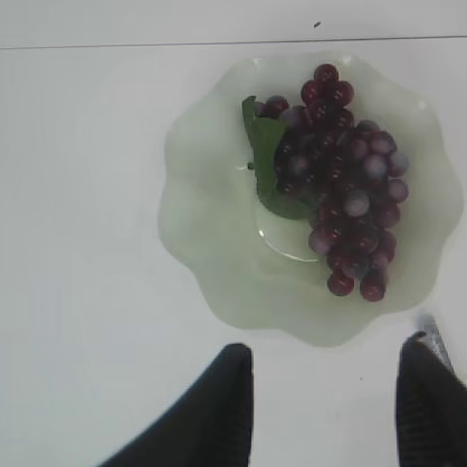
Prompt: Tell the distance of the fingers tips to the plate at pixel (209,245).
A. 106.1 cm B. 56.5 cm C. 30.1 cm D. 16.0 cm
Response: C.

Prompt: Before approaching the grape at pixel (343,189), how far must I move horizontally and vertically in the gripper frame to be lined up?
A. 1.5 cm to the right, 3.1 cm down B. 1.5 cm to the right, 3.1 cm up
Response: A.

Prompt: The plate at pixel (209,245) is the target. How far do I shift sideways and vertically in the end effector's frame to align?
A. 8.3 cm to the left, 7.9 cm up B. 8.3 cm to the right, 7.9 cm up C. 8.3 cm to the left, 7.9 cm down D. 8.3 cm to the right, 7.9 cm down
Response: C.

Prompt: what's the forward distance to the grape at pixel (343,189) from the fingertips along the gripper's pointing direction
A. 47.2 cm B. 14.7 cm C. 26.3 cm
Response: C.

